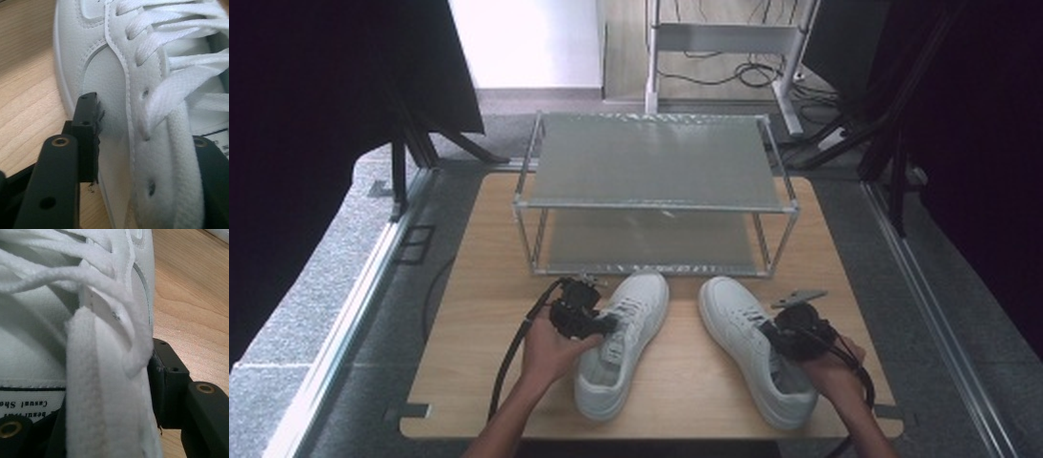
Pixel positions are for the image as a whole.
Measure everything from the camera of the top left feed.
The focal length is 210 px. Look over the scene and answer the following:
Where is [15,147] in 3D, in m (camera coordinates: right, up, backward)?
(-0.068, -0.023, -0.139)

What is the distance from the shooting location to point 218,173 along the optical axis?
6.3cm

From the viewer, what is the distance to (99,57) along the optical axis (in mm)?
98

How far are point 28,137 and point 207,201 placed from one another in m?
0.121

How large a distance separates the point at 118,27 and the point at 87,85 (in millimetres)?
31

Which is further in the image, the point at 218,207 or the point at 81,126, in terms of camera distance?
the point at 81,126

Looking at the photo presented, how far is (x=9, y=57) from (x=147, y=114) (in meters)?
0.128

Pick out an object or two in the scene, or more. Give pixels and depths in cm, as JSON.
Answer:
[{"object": "leather wall", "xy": [113, 109], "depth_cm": 9.2}]

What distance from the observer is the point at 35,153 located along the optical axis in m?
0.141

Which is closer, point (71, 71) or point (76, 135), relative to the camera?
point (76, 135)

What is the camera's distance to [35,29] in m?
0.160

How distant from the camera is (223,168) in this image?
6.5 cm

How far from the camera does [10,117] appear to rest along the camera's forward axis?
0.142 meters

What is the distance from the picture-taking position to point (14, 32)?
0.155m

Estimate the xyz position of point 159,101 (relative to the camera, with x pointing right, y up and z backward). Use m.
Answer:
(0.015, 0.004, -0.070)

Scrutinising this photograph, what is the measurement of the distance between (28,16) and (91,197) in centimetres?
14.6

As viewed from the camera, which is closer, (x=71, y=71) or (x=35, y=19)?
(x=71, y=71)

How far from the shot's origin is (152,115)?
0.070 meters
